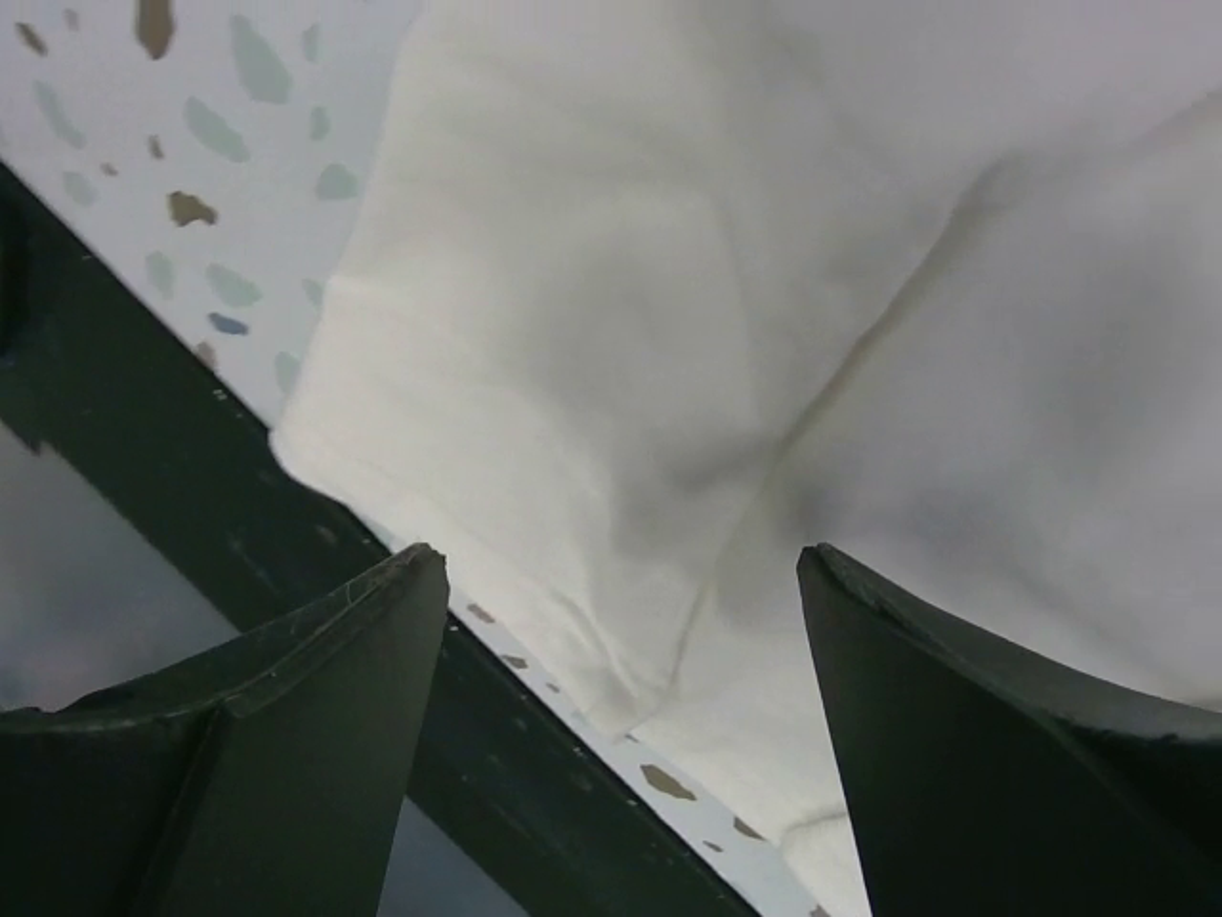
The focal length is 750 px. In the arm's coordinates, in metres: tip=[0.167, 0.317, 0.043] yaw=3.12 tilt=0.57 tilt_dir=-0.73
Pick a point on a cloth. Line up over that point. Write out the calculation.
Cloth: pixel (711, 287)
Spot straight below the gripper: (684, 481)
Gap right in the image ≈ 0.004 m
Gap up in the image ≈ 0.046 m
Image right, in the arm's axes = (cos(yaw), sin(yaw)) = (cos(3.12), sin(3.12)) = (-1.000, 0.022)
Image up, in the arm's axes = (-sin(yaw), cos(yaw)) = (-0.022, -1.000)
Move = gap right * image right + gap up * image up = 0.004 * (-1.000, 0.022) + 0.046 * (-0.022, -1.000) = (-0.005, -0.046) m
Goal = tip + move = (0.167, 0.317) + (-0.005, -0.046) = (0.162, 0.271) m
Length of the move = sqrt((-0.005)^2 + (-0.046)^2) = 0.046 m
Lined up before moving (within 0.02 m)? 0.046 >= 0.02, so no
